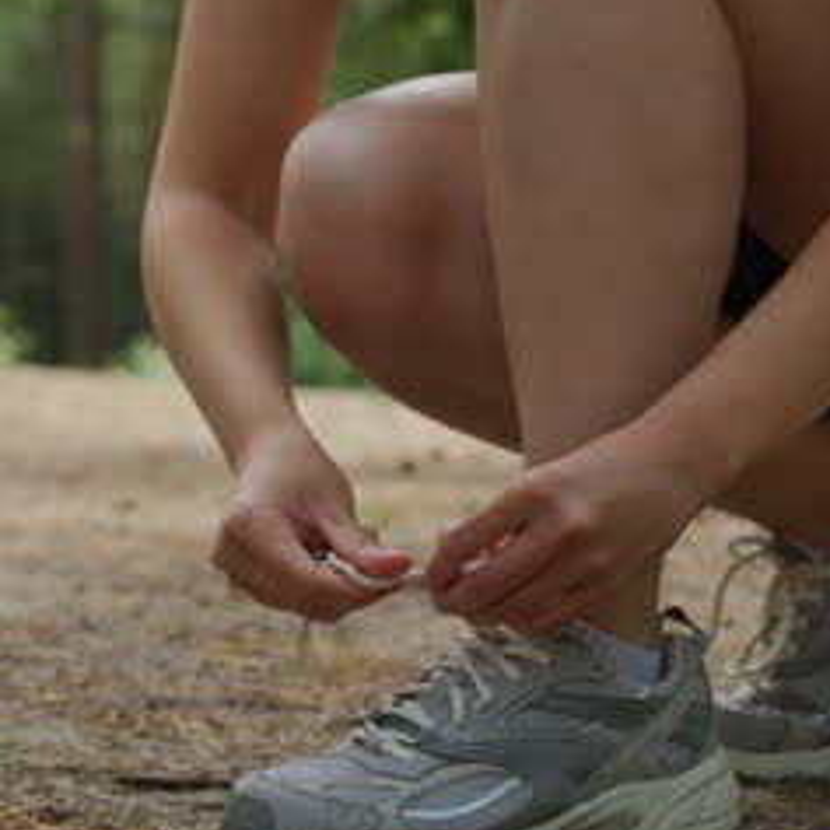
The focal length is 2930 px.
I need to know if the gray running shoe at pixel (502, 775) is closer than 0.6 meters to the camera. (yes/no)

no

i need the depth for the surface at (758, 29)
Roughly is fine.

1.5 meters

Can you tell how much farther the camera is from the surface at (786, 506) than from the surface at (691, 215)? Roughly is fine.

0.3 meters

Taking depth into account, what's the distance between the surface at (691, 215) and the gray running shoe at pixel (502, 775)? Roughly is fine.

0.3 meters

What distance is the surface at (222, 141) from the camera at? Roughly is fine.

1.7 meters

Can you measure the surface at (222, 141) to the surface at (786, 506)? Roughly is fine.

0.4 meters

